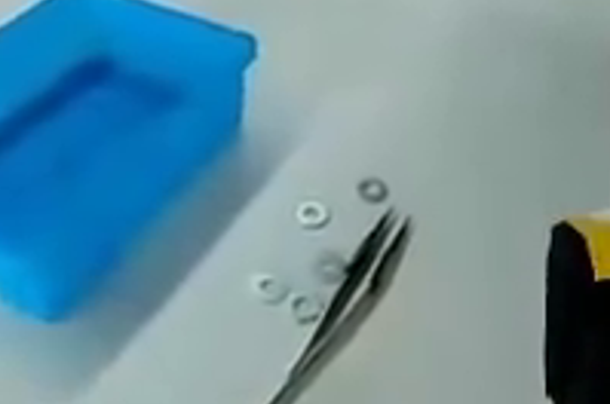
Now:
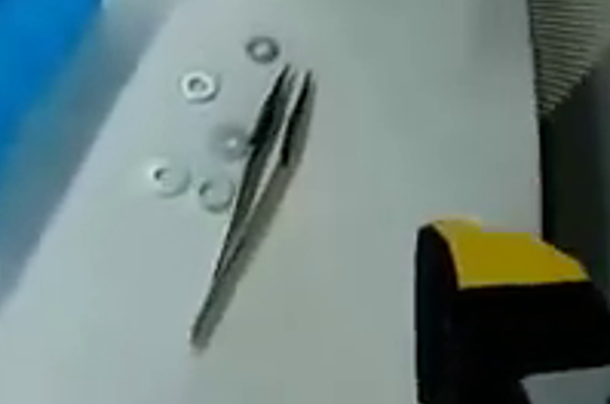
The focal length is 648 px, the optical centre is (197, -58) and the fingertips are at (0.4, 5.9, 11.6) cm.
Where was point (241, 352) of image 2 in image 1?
out of view
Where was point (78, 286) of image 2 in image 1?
[175, 368]
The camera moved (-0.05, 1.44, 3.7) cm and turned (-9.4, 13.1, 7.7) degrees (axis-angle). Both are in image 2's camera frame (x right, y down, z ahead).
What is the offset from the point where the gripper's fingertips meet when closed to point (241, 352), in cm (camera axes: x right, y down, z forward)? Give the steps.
Match in image 1: out of view, so can't triangulate
Estimated depth ~ 16.5 cm
Right of the camera ~ 1.3 cm
Down from the camera ~ 12.3 cm
From the fingertips = (right, down, depth) - fingertips = (1.3, 12.3, 16.5) - (0.4, 5.9, 11.6) = (0.9, 6.4, 4.9) cm
Is that point where the fingertips would close? no
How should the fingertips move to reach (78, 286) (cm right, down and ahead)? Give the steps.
Match in image 1: (175, 368)
Lens distortion: too large to triangulate
Estimated depth ~ 18.5 cm
Right of the camera ~ -3.8 cm
Down from the camera ~ 11.1 cm
From the fingertips = (right, down, depth) - fingertips = (-3.8, 11.1, 18.5) - (0.4, 5.9, 11.6) = (-4.2, 5.2, 6.9) cm
Is that point where the fingertips would close? no
